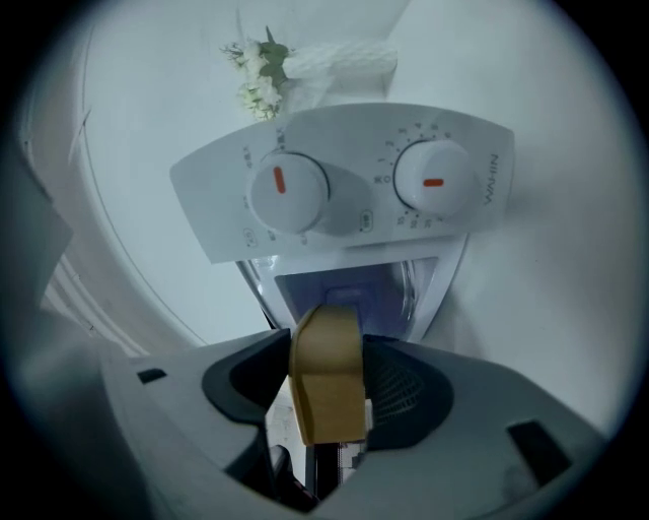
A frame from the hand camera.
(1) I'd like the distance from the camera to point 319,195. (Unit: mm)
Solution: 74 millimeters, roughly.
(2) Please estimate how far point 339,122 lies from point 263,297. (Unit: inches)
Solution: The distance is about 7.5 inches.
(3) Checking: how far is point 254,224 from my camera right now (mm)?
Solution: The depth is 98 millimeters.
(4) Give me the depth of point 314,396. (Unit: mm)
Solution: Maybe 79 millimeters.
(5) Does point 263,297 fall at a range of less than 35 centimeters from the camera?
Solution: yes
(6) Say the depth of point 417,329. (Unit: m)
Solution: Close to 0.268 meters.
